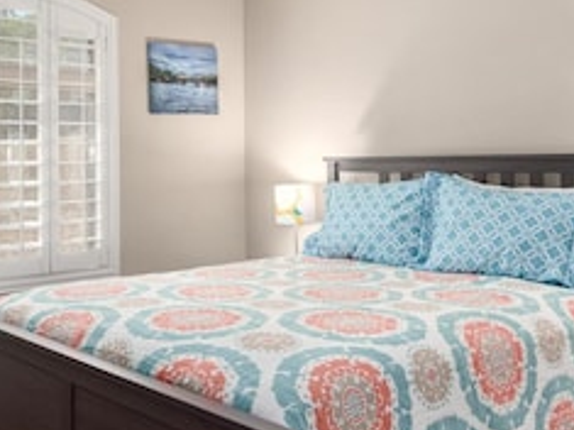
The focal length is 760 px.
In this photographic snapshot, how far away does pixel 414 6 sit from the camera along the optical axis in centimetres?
403

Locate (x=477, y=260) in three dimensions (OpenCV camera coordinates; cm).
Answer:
(74, 17, 319)

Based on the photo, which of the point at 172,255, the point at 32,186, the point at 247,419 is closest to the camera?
the point at 247,419

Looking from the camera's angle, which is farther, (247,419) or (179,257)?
(179,257)

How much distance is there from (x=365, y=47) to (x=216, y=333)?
256 cm

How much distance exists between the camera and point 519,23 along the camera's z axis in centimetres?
364

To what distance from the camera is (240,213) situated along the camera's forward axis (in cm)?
493

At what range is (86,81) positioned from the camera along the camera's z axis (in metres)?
3.98

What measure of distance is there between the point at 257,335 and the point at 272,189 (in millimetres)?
2790

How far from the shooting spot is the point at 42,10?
12.3ft

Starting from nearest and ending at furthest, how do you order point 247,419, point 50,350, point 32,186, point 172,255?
point 247,419, point 50,350, point 32,186, point 172,255

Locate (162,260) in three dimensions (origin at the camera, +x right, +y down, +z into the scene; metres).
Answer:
(-0.74, 0.26, 4.45)

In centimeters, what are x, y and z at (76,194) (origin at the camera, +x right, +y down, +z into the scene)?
(-113, -11, 397)

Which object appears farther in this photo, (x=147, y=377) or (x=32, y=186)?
(x=32, y=186)

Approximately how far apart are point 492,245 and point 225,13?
2433 mm

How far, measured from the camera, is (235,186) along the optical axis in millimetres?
4875

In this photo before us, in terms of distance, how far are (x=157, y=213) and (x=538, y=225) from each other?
2.15 m

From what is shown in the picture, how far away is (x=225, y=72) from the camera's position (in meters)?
4.78

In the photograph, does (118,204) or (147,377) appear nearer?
(147,377)

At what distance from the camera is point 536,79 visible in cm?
362

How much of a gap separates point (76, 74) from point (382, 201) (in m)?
1.72

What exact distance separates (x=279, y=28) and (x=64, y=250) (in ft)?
6.24

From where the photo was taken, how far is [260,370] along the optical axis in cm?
182
